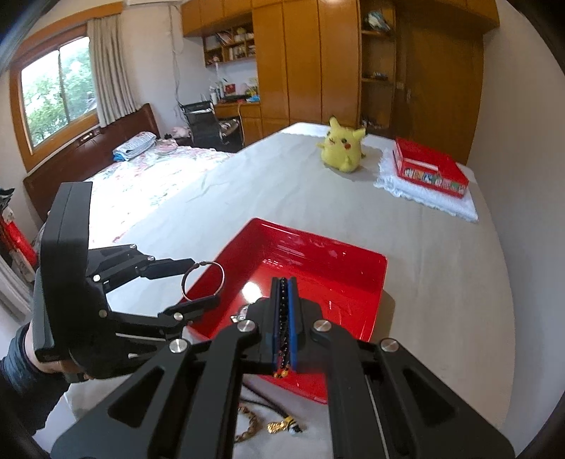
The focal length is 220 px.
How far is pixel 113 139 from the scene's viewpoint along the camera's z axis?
5.500 feet

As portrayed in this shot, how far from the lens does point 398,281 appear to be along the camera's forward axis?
34.5 centimetres

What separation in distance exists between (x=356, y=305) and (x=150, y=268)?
0.296 meters

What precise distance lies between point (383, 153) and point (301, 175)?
390 mm

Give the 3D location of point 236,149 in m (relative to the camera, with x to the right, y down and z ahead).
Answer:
(-0.572, -0.992, 2.447)

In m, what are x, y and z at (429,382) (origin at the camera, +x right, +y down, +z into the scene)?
(0.046, 0.047, 0.044)

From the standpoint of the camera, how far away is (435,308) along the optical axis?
11.57 inches

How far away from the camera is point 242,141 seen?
98.86 inches

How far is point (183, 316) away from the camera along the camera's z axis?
149mm

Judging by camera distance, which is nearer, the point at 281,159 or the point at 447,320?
the point at 447,320

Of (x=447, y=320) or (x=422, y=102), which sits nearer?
(x=447, y=320)

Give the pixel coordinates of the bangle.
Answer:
(222, 282)

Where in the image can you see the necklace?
[282, 317]

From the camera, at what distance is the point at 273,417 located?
20.2 cm

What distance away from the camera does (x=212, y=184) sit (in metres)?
0.629

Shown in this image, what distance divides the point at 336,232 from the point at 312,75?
1.920 meters

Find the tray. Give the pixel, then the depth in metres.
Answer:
(317, 257), 0.378 metres

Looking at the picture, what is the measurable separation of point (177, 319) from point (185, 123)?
3.168 metres

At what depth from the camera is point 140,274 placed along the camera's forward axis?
0.170m

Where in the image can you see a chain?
(247, 424)

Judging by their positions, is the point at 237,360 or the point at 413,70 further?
the point at 413,70
